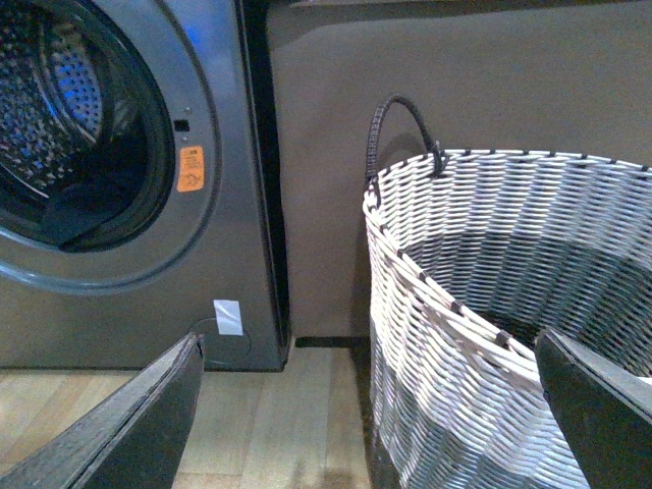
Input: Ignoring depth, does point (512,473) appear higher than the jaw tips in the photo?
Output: No.
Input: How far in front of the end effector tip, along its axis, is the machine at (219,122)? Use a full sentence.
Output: Only counting the approach direction, the machine at (219,122) is forward of the fingertip plane by 40.3 centimetres.
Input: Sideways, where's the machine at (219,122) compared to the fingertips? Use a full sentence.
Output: The horizontal offset in the image from the tool tip to the machine at (219,122) is 13.3 centimetres left.
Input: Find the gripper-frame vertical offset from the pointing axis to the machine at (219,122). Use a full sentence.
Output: In the gripper's own frame, the vertical correction needed to align with the machine at (219,122) is 3.8 centimetres down.
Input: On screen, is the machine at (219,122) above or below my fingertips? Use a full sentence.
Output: In the image, the machine at (219,122) is above the fingertips.
